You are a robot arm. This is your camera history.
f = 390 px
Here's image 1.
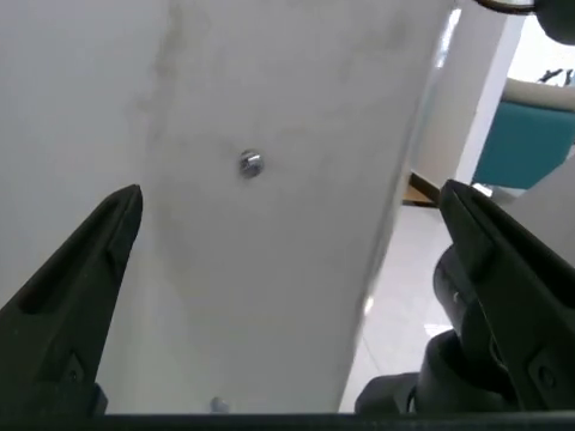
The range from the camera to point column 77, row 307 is 3.0 in.
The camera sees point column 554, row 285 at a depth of 3.5 in.
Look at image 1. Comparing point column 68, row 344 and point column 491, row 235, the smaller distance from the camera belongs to point column 68, row 344.
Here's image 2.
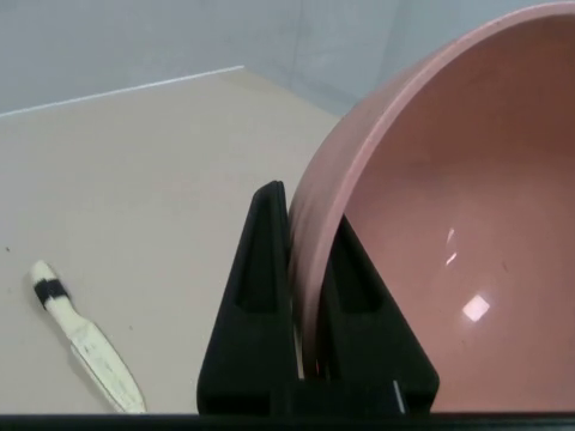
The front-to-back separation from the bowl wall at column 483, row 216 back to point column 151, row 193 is 14.4 in.
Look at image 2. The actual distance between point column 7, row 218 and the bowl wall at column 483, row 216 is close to 20.2 in.
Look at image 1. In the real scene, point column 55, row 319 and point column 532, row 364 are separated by 4.0 in, point to point.
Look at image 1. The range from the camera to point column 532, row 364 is 3.5 in.
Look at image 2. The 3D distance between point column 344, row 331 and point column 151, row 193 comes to 19.8 in.
